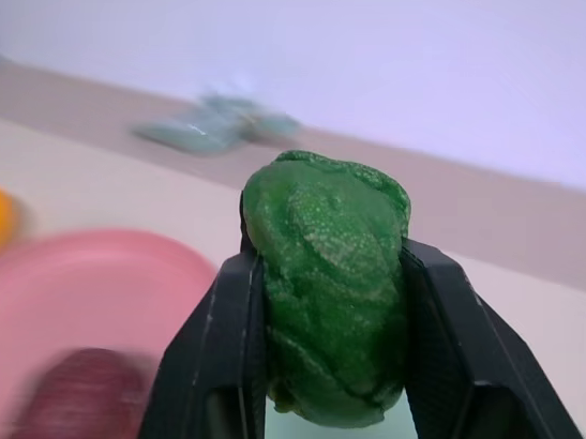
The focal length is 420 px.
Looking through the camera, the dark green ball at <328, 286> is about 71 mm away.
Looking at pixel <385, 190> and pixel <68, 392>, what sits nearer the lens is pixel <385, 190>.
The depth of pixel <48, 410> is 184 mm.
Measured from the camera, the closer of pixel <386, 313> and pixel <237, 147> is pixel <386, 313>.
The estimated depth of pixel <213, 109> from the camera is 532 mm.
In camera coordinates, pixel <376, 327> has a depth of 71 mm.
